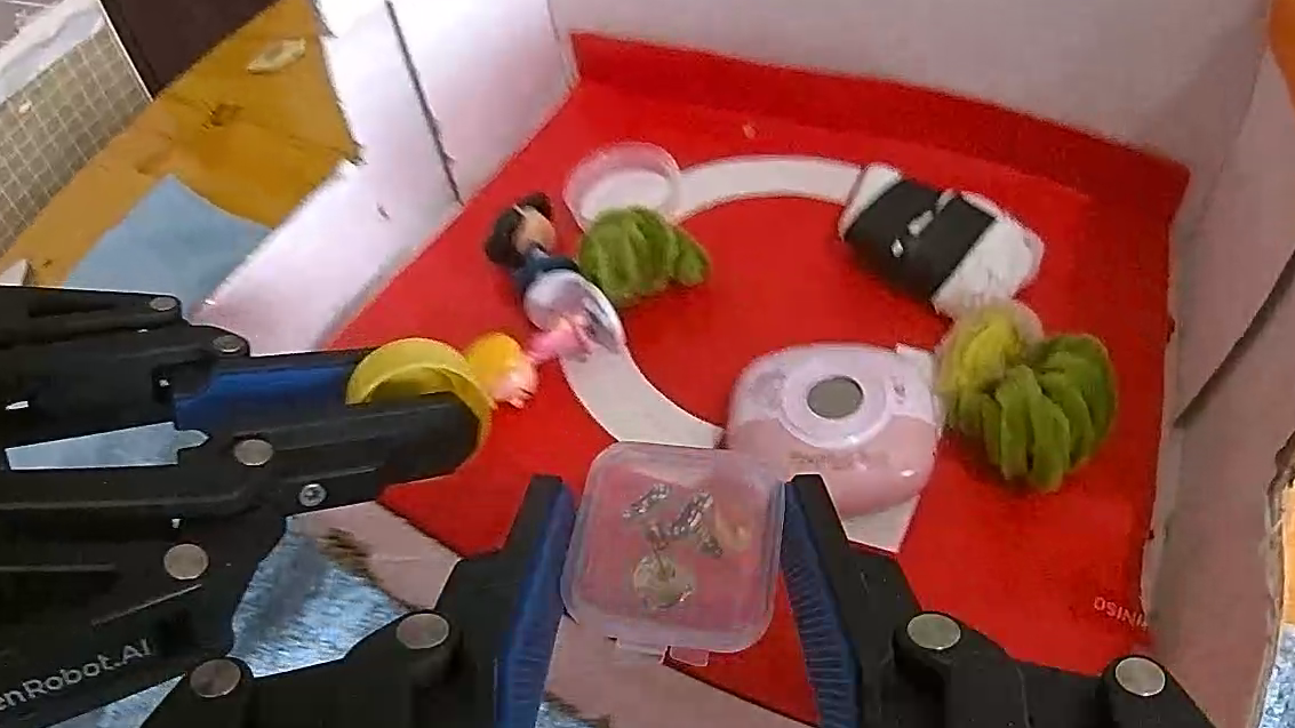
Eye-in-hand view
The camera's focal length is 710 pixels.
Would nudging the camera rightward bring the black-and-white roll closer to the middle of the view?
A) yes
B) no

A

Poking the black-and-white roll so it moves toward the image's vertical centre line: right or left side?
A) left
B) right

B

